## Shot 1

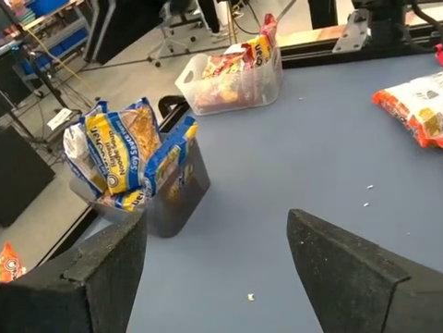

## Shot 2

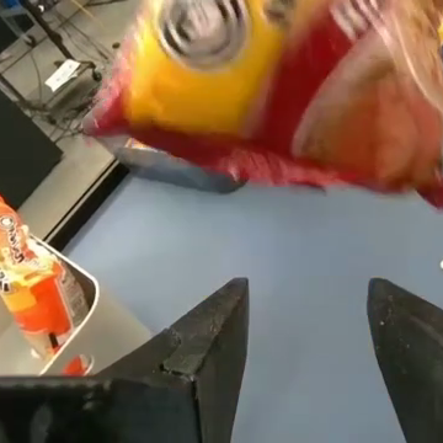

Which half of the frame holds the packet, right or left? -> Left
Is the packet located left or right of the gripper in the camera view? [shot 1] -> Right
